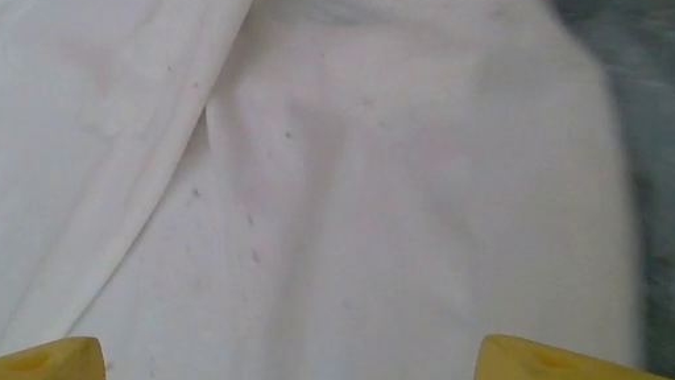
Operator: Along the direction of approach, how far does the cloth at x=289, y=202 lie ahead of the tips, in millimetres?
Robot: 126
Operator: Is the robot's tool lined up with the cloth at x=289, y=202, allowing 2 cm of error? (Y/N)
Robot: N.
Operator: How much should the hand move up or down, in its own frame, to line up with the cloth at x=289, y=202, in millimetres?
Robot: down 40
